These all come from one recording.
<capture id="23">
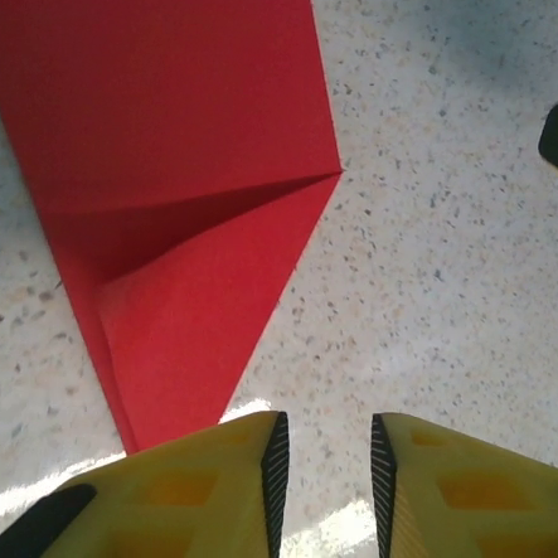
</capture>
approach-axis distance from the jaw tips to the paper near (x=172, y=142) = 7.3 centimetres
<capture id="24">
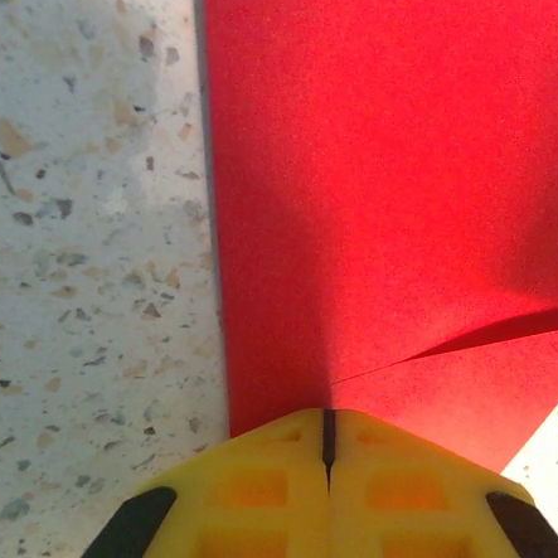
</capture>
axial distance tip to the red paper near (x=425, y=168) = 1.9 centimetres
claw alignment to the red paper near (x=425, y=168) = right 1.7 centimetres, up 4.6 centimetres
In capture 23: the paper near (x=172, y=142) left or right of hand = left
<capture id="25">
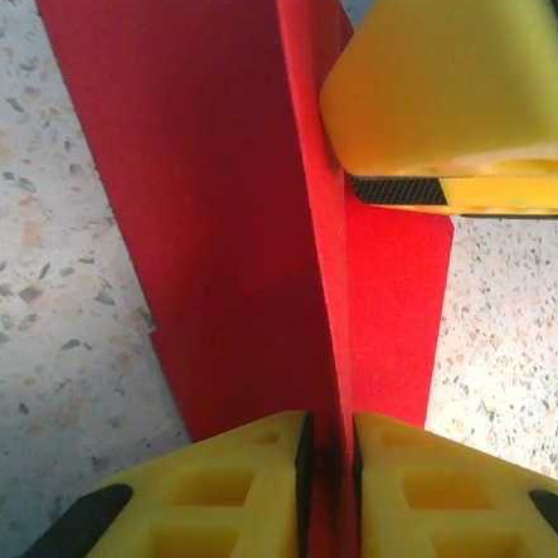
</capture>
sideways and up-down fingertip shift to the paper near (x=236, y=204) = left 2.2 centimetres, up 3.1 centimetres
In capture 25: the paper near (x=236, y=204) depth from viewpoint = 11.5 centimetres
